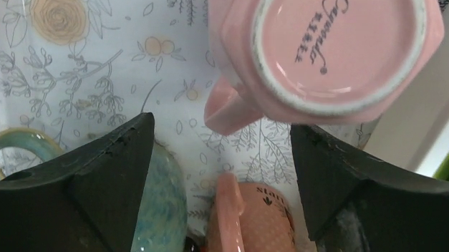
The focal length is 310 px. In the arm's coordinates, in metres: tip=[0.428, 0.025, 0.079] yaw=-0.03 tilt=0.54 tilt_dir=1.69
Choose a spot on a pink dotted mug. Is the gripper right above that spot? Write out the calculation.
Pink dotted mug: at (257, 217)
Going straight down, the gripper lands at: (230, 79)
Offset right in the image ≈ 0.022 m
Offset up in the image ≈ -0.084 m
Image right, in the arm's axes = (cos(yaw), sin(yaw)) = (cos(-0.03), sin(-0.03)) = (1.000, -0.030)
Image up, in the arm's axes = (-sin(yaw), cos(yaw)) = (0.030, 1.000)
Move = offset right × image right + offset up × image up = 0.022 × (1.000, -0.030) + (-0.084) × (0.030, 1.000) = (0.019, -0.085) m
New position = tip + move = (0.428, 0.025) + (0.019, -0.085) = (0.447, -0.060) m
Distance to move = √(0.019² + (-0.085)²) = 0.087 m
Lined up (within 0.02 m)? 0.087 ≥ 0.02, so no
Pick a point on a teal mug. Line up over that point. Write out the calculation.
Teal mug: at (161, 194)
Going straight down, the gripper lands at: (230, 79)
Offset right in the image ≈ -0.038 m
Offset up in the image ≈ -0.059 m
Image right, in the arm's axes = (cos(yaw), sin(yaw)) = (cos(-0.03), sin(-0.03)) = (1.000, -0.030)
Image up, in the arm's axes = (-sin(yaw), cos(yaw)) = (0.030, 1.000)
Move = offset right × image right + offset up × image up = -0.038 × (1.000, -0.030) + (-0.059) × (0.030, 1.000) = (-0.040, -0.058) m
New position = tip + move = (0.428, 0.025) + (-0.040, -0.058) = (0.388, -0.033) m
Distance to move = √((-0.040)² + (-0.058)²) = 0.070 m
Lined up before moving (within 0.02 m)? 0.070 ≥ 0.02, so no
